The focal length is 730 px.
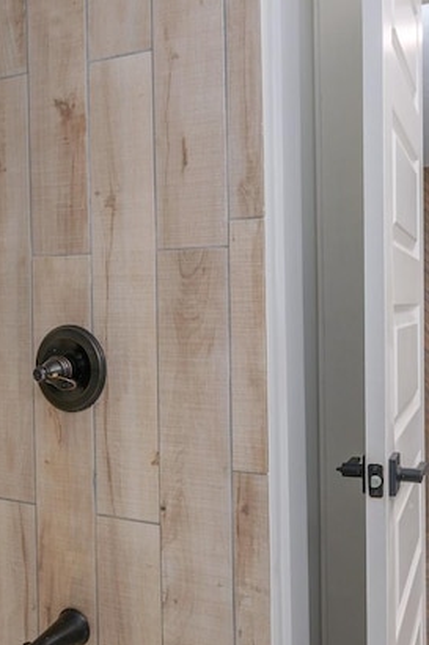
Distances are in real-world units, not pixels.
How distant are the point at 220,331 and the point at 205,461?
9.7 inches

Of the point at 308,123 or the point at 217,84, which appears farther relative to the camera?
the point at 308,123

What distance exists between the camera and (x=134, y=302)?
4.73 ft

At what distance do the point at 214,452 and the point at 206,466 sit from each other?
3cm

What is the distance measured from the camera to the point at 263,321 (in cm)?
131

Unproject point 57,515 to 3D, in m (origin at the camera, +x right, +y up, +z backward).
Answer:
(-0.33, -0.40, -1.56)

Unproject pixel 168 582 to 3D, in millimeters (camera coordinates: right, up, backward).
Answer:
(-86, -502, -1428)

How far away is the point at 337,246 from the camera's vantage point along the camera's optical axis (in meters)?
2.01

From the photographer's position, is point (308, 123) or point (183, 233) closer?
point (183, 233)

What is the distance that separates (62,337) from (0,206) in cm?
34

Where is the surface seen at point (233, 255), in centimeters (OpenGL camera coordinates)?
(4, 12, -133)

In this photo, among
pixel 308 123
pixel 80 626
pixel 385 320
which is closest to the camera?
pixel 385 320

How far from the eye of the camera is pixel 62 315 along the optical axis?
1532 millimetres

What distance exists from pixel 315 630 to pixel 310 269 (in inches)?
40.8

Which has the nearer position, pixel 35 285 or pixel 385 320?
pixel 385 320

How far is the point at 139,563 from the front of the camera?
4.79 ft

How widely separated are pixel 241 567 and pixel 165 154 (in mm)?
779

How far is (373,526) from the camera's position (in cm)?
128

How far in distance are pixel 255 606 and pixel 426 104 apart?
3811 mm

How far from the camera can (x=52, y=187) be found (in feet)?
5.03

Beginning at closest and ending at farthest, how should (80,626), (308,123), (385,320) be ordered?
(385,320) → (80,626) → (308,123)

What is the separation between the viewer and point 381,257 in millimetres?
1267

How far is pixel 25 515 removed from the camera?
1.61 meters
